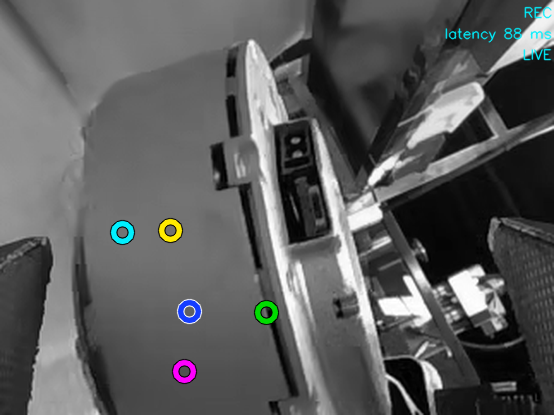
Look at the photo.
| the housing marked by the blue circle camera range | 9 centimetres |
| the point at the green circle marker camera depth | 9 centimetres |
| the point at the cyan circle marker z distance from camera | 10 centimetres |
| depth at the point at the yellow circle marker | 10 centimetres |
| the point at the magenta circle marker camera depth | 10 centimetres |
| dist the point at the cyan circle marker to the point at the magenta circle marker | 2 centimetres |
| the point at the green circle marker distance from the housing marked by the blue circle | 1 centimetre |
